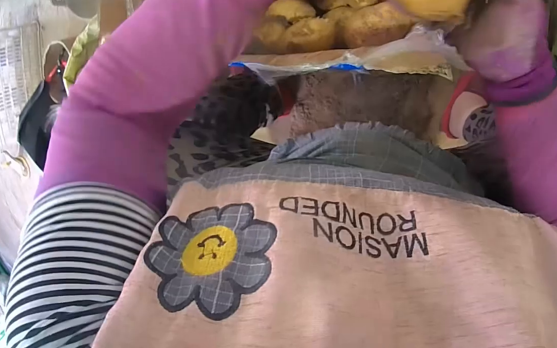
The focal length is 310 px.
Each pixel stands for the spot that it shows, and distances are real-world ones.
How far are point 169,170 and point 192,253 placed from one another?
26.3cm

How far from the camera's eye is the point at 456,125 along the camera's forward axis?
57.8cm

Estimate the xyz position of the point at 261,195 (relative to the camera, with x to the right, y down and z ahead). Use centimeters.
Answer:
(-1.0, 1.2, 17.9)

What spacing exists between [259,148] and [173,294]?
1.180 feet

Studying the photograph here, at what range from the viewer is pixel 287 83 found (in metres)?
0.712

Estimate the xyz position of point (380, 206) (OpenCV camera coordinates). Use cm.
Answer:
(6.1, 2.0, 18.1)

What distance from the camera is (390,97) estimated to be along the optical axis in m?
0.655

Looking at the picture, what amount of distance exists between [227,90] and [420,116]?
0.433 metres

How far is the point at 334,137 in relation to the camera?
0.341m

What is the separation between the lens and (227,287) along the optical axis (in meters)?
0.135

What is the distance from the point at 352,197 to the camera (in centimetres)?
18.4

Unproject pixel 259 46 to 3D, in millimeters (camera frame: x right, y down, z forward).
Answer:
(-31, -190, 438)

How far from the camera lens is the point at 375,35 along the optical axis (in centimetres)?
36.5

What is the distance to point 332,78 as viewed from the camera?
2.187ft

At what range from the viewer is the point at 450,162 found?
0.317 m
